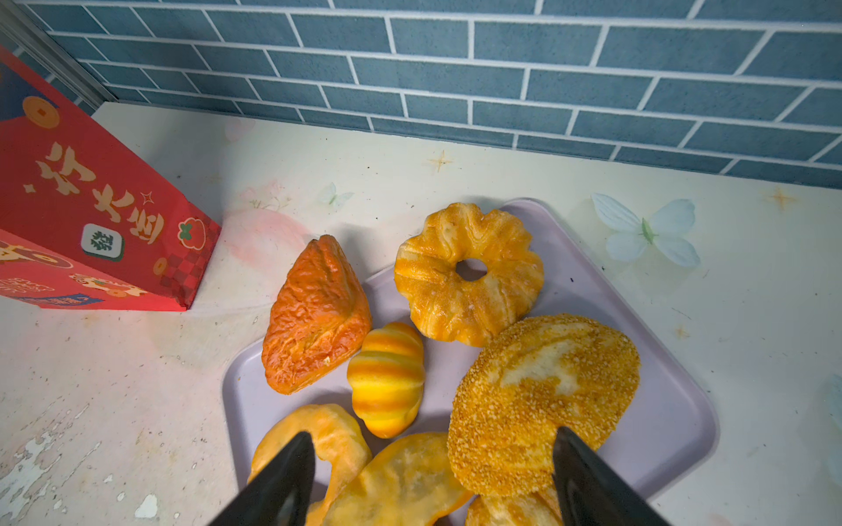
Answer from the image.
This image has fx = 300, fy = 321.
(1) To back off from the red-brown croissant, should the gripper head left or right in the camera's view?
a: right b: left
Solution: a
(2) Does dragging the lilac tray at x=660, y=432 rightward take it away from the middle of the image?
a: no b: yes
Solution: b
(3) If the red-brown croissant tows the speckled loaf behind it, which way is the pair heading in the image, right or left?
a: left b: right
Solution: a
